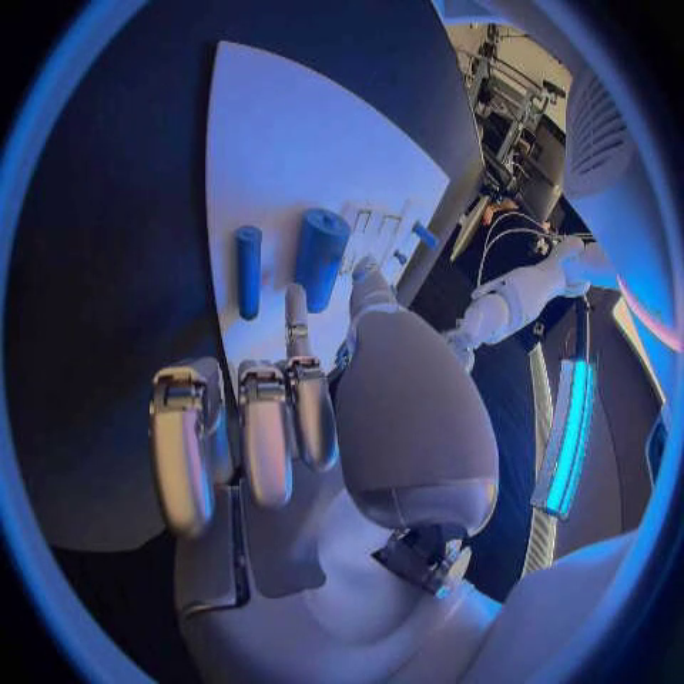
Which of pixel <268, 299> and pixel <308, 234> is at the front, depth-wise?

Should be pixel <308, 234>.

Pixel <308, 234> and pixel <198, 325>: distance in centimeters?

~9.0 cm

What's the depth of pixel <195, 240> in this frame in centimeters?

Pixel <195, 240> sits about 8.1 cm away.

